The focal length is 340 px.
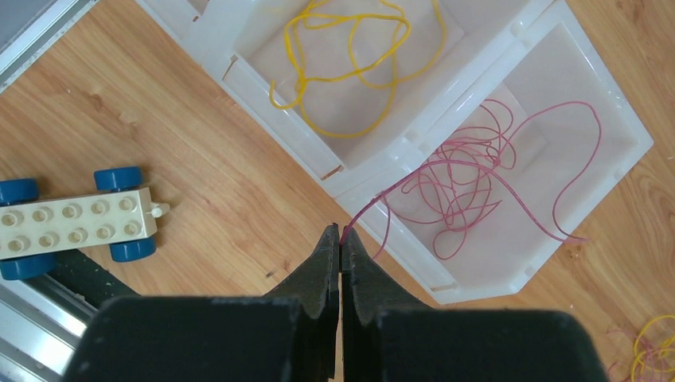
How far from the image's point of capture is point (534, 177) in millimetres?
280

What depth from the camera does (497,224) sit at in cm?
27.2

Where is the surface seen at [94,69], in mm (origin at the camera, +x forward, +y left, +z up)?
(230, 168, 84)

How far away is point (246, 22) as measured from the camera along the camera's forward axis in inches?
7.11

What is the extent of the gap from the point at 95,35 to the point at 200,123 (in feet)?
0.283

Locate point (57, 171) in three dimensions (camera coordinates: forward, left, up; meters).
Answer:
(0.232, 0.195, 0.016)

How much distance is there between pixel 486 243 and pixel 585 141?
0.348ft

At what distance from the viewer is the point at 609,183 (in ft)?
0.749

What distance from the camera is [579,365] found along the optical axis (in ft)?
0.100

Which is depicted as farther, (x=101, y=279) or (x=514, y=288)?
(x=101, y=279)

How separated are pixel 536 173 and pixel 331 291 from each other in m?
0.260

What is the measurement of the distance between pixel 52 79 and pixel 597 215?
1.499 ft

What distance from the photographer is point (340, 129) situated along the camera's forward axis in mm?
264

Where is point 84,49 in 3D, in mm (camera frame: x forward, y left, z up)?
(227, 173, 97)

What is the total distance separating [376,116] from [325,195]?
0.073m

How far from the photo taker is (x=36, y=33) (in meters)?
0.223

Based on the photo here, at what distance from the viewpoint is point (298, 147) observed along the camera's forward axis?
0.225 metres

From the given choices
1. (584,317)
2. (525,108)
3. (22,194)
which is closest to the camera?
(22,194)

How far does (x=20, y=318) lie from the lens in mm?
237

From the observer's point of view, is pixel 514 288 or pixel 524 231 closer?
pixel 514 288

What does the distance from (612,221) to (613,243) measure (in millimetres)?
23

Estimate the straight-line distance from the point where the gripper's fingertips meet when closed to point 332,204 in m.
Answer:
0.124

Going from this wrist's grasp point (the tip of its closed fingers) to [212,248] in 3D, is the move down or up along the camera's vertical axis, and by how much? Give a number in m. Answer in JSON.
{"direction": "down", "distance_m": 0.024}

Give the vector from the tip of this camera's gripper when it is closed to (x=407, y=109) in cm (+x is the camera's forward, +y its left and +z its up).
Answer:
(8.2, -4.4, 7.4)

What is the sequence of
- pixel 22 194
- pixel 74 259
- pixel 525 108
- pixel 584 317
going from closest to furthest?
pixel 22 194
pixel 74 259
pixel 525 108
pixel 584 317

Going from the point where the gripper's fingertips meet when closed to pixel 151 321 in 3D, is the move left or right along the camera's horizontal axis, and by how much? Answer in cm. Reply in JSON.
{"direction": "left", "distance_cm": 1.7}
